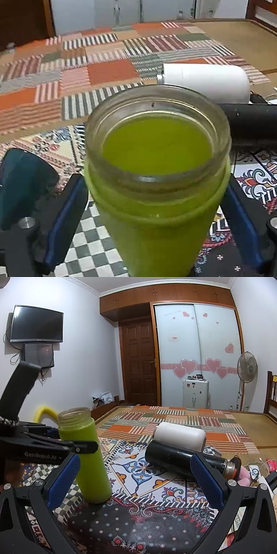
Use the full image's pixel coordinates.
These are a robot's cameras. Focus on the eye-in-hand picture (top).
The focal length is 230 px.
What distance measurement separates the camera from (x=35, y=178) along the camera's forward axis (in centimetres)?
21.7

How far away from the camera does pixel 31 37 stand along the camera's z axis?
91.95 inches

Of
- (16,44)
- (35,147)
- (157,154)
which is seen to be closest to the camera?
(157,154)

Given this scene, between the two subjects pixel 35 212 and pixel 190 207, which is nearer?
pixel 190 207

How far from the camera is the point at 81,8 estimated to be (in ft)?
5.918

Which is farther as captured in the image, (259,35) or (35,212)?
(259,35)

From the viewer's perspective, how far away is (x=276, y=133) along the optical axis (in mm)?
264

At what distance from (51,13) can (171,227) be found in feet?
7.151

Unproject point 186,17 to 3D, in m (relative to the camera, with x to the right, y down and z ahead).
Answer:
(0.497, -1.280, 2.134)

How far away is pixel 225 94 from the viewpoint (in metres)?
0.298

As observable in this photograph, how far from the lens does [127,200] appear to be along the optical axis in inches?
2.92

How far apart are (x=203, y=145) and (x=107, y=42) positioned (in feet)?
3.643

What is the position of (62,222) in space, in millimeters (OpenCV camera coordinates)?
(-31, 34, 83)

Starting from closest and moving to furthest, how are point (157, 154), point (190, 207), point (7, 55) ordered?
point (190, 207), point (157, 154), point (7, 55)

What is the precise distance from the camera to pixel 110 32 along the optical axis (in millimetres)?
1182

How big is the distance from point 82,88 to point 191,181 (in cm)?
75.9

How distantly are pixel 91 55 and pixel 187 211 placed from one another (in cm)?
100.4

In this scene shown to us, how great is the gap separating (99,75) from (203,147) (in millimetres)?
800

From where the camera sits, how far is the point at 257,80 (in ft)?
2.611

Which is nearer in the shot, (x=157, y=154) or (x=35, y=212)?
(x=157, y=154)

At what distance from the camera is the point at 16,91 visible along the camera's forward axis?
792 millimetres

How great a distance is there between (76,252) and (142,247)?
0.155 m

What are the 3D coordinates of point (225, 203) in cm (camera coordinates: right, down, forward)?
(4.0, 3.2, 10.0)
